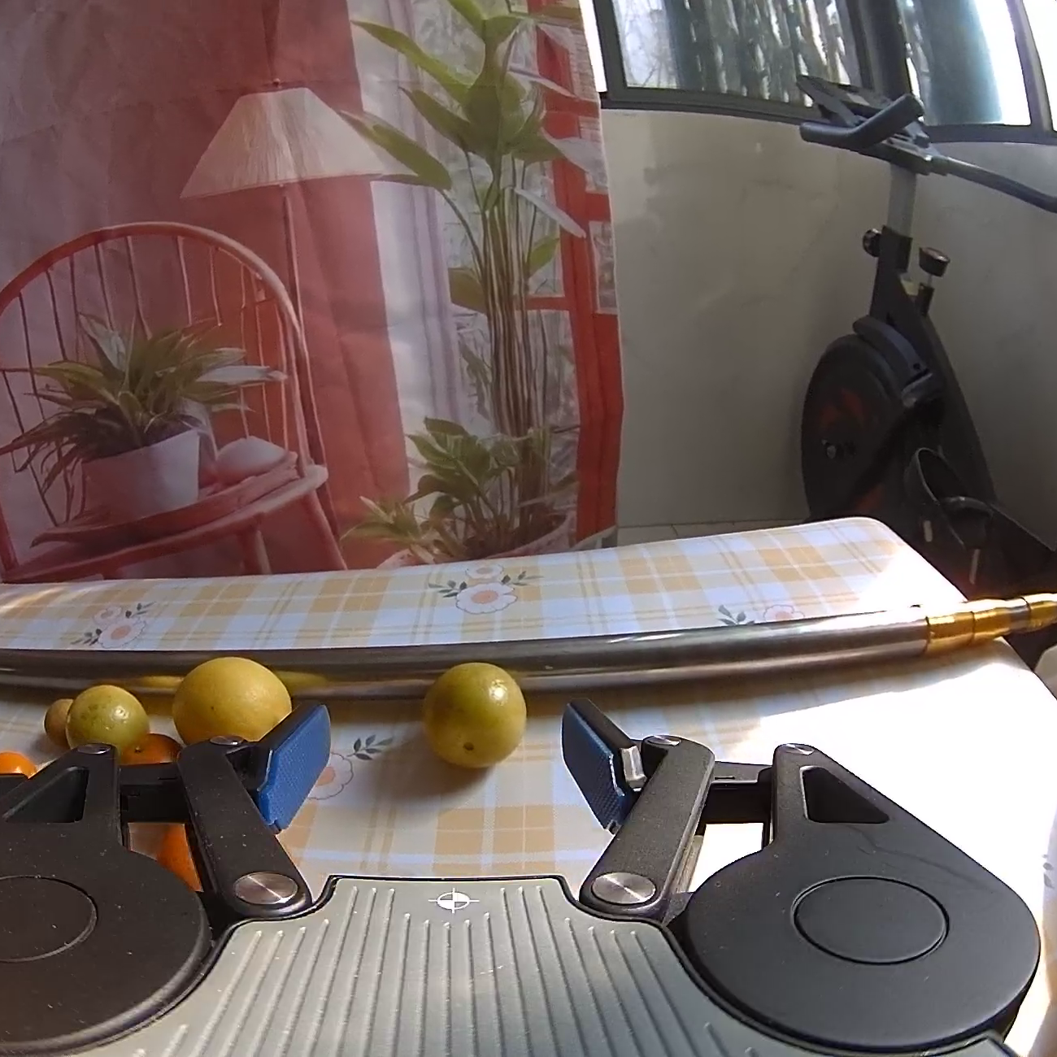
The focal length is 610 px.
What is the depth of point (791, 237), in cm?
102.6
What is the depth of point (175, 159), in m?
0.49
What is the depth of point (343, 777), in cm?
27.3
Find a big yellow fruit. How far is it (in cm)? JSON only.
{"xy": [228, 695], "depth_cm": 26.0}
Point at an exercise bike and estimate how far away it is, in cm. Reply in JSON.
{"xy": [891, 449], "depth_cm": 80.8}
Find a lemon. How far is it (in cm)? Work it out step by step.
Location: (471, 713)
Edges: (474, 663), (474, 767)
Size in the image = 767 - 663 = 104 px
Physical size ≈ 4.6 cm
Distance = focal length * physical size / size in the image = 610 * 4.6 / 104 = 27.0 cm
